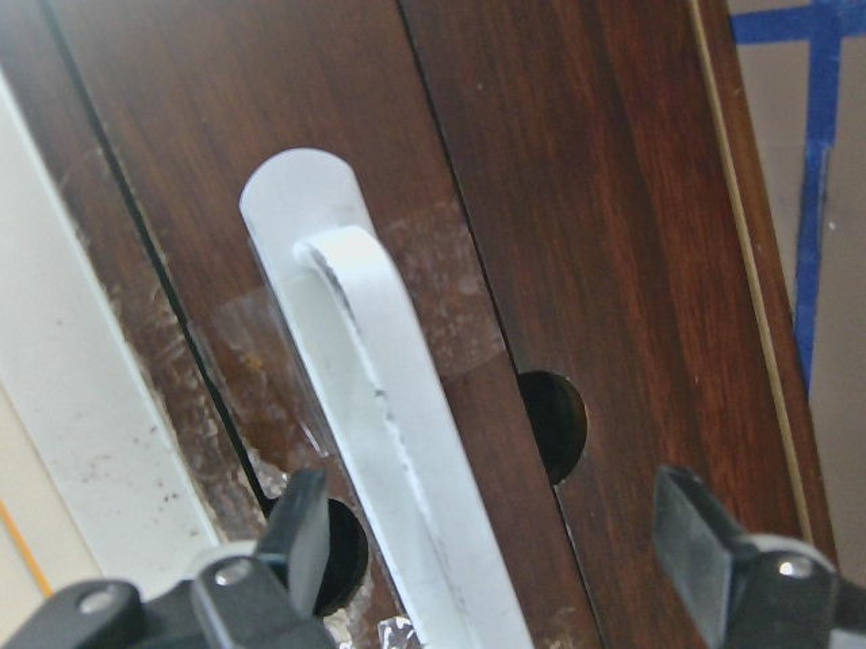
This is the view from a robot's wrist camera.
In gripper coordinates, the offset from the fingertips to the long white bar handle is 3.4 cm to the left, 5.1 cm up and 1.4 cm back.
